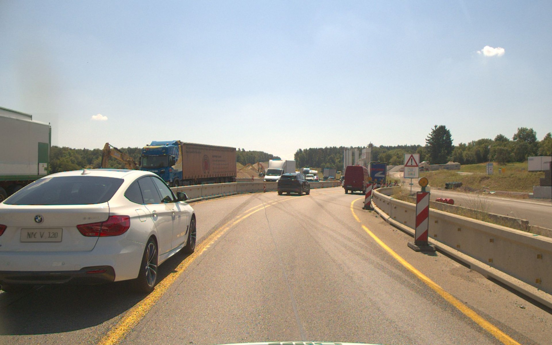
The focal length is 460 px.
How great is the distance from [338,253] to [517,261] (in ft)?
11.3

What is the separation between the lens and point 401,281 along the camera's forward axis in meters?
6.98

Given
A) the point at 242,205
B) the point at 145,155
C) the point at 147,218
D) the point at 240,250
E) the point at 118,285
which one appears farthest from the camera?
the point at 145,155

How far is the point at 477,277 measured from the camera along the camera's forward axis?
23.9 feet

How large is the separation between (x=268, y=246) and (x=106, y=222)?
560 centimetres

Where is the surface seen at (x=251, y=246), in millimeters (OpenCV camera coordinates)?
(-601, 1545, 9754)

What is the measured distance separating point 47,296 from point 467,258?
6899mm

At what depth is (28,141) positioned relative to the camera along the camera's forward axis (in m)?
17.1

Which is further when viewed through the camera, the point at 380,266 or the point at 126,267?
the point at 380,266

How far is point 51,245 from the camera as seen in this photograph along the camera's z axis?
4.09 m

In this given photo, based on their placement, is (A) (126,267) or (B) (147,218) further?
(B) (147,218)

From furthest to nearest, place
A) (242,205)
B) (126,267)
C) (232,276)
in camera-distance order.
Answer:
(242,205), (232,276), (126,267)

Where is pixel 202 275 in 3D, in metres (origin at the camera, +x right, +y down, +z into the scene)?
(-1.16, 1.51, 6.95)

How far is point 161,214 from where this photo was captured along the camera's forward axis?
6485mm

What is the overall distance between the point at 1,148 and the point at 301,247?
11.3 metres

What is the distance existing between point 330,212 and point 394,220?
14.8 ft

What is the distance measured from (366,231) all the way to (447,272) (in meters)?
5.48

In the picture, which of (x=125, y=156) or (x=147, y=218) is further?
(x=125, y=156)

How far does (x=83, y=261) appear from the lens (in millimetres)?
4136

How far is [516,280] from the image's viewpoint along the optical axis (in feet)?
21.3

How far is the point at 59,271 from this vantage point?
13.2 feet

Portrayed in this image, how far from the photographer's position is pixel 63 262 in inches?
160

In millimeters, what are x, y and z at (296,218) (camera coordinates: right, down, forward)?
(550, 1628, 16189)
